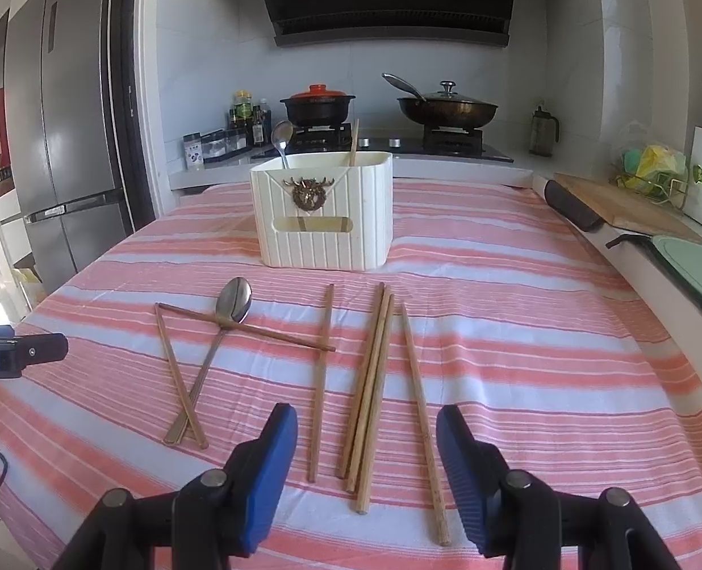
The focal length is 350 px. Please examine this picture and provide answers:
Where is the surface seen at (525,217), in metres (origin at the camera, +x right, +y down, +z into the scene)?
(0.318, -0.130, 0.581)

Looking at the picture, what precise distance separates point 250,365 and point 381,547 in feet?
0.588

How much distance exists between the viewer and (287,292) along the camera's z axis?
14.79 inches

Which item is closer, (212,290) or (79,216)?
(212,290)

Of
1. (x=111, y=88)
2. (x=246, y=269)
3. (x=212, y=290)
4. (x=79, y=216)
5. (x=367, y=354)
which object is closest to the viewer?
(x=367, y=354)

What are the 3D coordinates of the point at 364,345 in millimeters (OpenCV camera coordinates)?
(12, 51, 292)

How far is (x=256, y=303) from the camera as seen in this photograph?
0.360 metres

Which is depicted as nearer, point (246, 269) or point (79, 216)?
point (246, 269)

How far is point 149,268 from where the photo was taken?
0.466 m

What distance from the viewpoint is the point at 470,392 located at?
23.5 centimetres

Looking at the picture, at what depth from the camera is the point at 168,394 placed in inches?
9.65

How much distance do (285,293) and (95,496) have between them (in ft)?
0.905

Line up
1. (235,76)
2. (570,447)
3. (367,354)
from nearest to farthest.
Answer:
1. (570,447)
2. (367,354)
3. (235,76)

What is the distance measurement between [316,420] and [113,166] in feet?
3.603

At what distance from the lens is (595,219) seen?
436mm

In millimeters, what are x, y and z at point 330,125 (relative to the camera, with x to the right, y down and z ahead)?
(-69, -528, 1065)

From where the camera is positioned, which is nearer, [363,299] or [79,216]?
[363,299]

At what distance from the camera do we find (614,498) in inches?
2.11

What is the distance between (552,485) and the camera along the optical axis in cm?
16.0

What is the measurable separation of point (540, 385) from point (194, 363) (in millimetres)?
289

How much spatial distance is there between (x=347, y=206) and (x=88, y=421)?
1.088 ft

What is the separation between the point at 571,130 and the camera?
0.905 m

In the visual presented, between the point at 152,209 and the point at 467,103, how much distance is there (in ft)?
3.196
